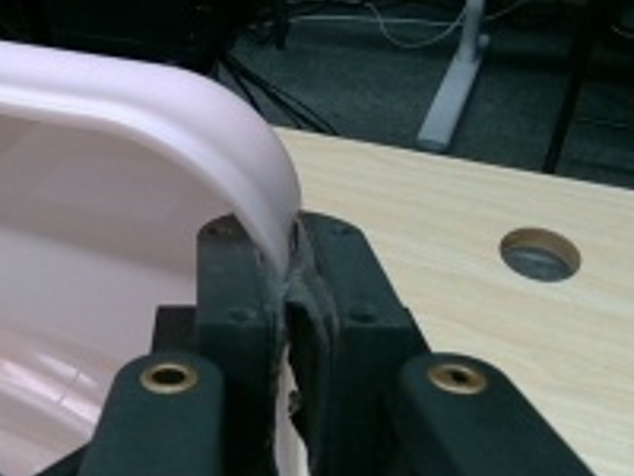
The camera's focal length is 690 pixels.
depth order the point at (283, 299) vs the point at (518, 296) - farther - The point at (518, 296).
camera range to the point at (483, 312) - 43.9cm.
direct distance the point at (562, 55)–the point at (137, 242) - 191.1cm.
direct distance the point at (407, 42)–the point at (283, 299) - 192.7cm.
